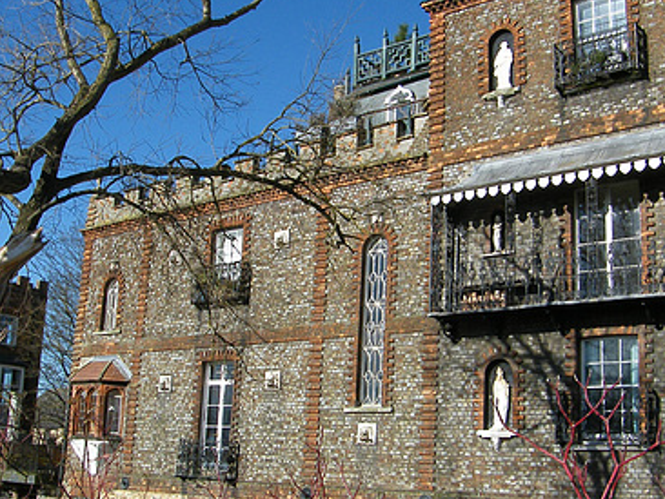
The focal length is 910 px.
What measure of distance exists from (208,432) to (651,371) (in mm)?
11123

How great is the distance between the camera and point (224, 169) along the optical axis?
11.9 metres

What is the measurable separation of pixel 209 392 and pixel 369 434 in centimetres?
526

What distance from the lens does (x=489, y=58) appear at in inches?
751

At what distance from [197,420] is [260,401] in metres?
2.18

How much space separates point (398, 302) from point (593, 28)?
676 cm

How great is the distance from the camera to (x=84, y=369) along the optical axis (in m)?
24.8

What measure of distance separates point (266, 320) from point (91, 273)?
293 inches

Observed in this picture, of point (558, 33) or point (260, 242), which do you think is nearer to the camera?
point (558, 33)

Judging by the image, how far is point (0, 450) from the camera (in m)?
8.50

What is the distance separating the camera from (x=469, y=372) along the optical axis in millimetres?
17426

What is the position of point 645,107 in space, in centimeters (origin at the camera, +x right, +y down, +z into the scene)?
(577, -261, 1665)

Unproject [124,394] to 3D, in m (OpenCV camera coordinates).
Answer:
(-5.46, 3.82, 23.96)

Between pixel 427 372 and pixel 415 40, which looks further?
pixel 415 40

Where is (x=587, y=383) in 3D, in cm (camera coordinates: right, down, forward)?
(456, 240, 1616)

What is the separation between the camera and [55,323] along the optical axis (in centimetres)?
3907

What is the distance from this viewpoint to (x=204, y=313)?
23288mm

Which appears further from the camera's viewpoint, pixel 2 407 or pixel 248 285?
pixel 248 285

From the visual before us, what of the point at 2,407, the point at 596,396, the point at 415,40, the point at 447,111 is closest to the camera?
the point at 2,407

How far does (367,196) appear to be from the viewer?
20.6 m

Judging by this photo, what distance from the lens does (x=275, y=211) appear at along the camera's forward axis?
22198 mm

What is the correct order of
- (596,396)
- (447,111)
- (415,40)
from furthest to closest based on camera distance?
(415,40)
(447,111)
(596,396)

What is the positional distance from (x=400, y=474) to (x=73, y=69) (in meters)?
10.4
